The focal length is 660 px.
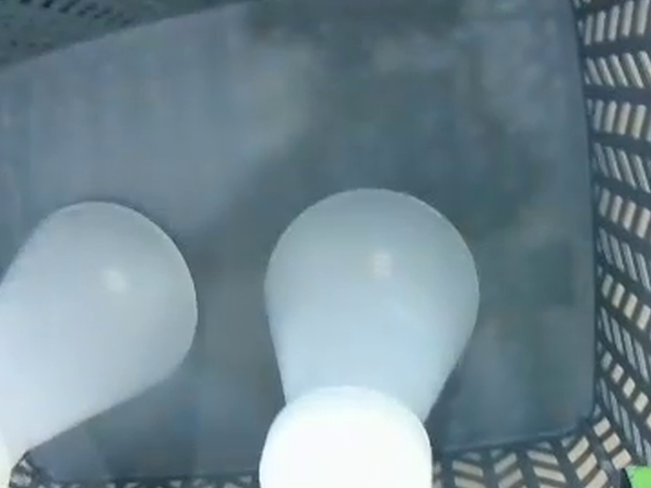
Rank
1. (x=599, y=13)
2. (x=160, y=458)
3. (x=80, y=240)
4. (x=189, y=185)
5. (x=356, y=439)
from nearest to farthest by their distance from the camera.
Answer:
(x=356, y=439), (x=599, y=13), (x=80, y=240), (x=189, y=185), (x=160, y=458)

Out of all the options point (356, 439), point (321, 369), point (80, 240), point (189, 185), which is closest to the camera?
point (356, 439)

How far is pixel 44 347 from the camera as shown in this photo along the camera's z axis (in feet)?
0.624

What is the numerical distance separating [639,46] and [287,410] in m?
0.149

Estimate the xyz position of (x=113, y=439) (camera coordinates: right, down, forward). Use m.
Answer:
(-0.105, 0.093, 0.302)

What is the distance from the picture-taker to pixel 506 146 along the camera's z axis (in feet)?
0.822

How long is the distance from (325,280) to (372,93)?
0.271 ft

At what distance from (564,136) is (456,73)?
0.050 m

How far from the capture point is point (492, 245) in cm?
26.1

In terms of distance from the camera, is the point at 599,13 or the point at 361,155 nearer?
the point at 599,13

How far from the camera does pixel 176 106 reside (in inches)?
10.16

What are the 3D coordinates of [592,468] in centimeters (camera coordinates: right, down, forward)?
(11.1, 9.3, 24.8)

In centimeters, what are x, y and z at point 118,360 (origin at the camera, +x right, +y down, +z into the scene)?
(-7.4, 4.0, 22.4)

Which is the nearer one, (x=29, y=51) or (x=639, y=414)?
(x=639, y=414)

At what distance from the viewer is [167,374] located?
273mm

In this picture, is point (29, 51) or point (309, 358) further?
point (29, 51)

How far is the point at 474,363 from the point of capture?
276 millimetres

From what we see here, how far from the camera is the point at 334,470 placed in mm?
134

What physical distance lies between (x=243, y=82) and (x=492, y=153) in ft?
0.331

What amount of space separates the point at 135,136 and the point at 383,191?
10.4 centimetres

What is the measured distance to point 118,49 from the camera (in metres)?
0.254

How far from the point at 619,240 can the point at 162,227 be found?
0.182m

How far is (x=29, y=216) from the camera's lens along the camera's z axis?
275mm
